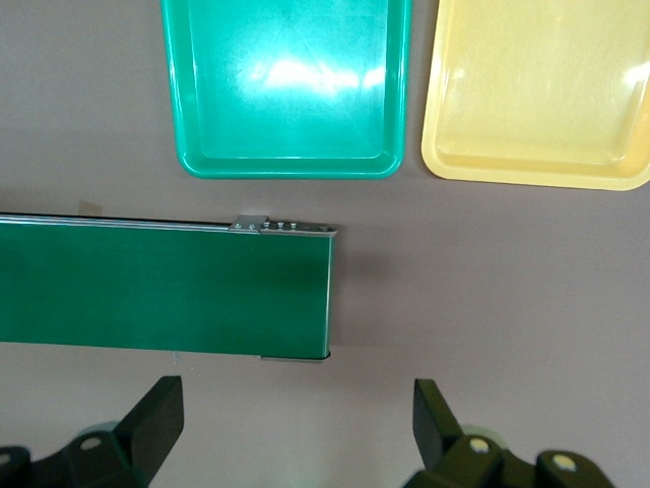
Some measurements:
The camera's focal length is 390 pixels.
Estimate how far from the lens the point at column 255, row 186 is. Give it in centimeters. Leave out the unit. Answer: 47.0
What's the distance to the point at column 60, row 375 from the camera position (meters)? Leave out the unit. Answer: 0.558
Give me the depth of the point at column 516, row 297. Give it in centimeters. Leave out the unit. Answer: 50.3
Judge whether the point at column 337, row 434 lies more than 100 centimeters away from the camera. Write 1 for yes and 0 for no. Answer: 0
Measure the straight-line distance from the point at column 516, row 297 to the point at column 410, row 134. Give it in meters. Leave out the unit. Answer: 0.250
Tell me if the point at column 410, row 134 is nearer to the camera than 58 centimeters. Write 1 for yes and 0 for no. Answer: 1
